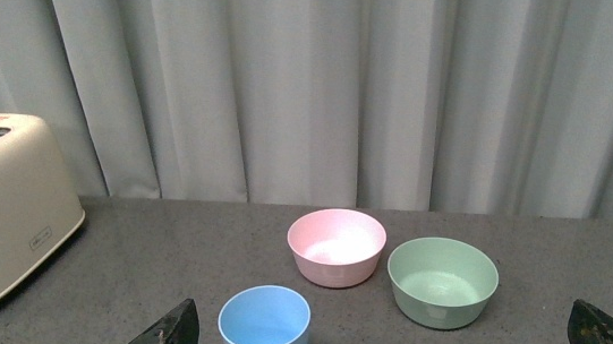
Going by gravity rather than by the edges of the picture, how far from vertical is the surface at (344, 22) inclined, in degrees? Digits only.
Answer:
0
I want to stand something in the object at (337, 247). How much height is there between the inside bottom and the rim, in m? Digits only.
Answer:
0.044
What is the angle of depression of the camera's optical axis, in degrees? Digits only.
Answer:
25
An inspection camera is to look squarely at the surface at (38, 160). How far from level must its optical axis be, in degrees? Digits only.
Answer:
4
